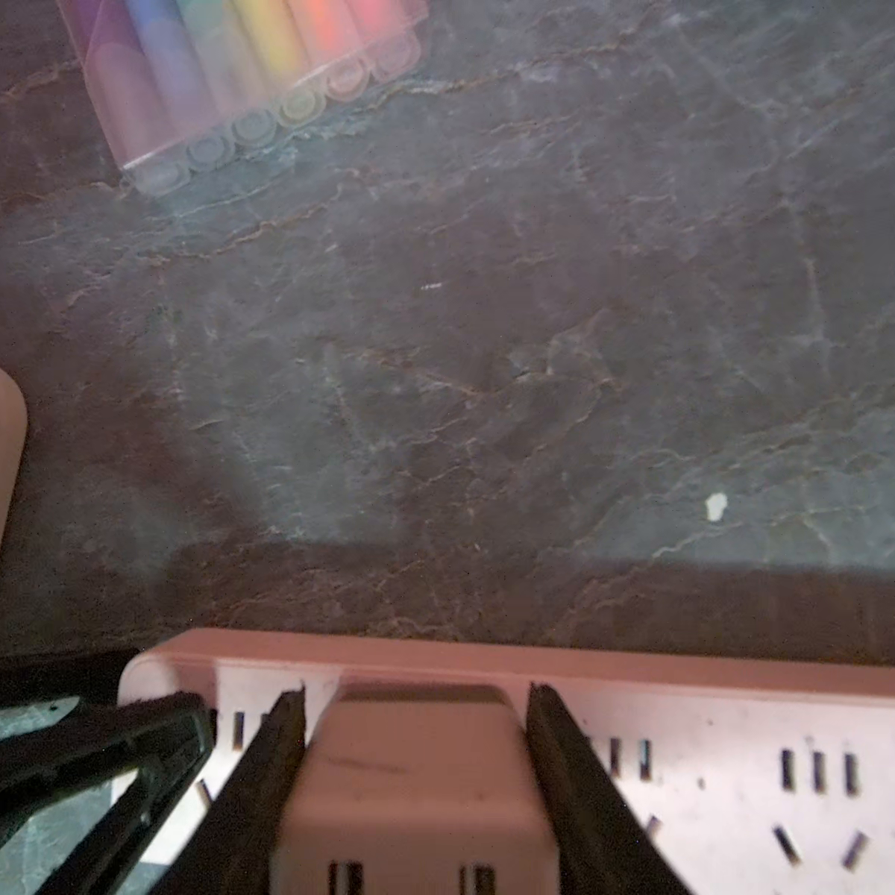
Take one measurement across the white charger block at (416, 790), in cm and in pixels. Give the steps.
Actual span ≈ 3.6 cm
Opposite edges: (291, 790), (538, 790)
Apparent span = 538 − 291 = 247 px
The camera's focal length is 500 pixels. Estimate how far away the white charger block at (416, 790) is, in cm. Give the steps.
Distance = focal length × actual span / apparent span = 500 × 3.6 / 247 = 7.3 cm
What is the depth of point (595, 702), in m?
0.110
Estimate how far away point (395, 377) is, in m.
0.147
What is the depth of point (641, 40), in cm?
14.9
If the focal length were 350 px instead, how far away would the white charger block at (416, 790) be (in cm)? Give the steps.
Distance = focal length × actual span / apparent span = 350 × 3.6 / 247 = 5.1 cm
